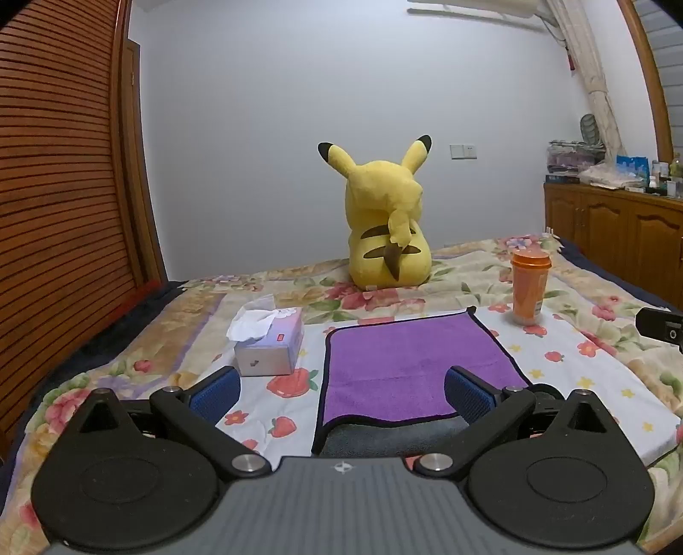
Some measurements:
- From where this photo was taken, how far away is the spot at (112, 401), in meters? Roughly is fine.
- 0.07 m.
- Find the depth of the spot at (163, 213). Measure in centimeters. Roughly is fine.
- 176 cm.
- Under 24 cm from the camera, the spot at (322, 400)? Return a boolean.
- False
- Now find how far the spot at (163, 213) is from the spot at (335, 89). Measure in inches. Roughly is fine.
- 52 in.
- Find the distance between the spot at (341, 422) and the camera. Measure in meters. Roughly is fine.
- 0.32 m.
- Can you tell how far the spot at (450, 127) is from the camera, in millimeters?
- 1636 mm.
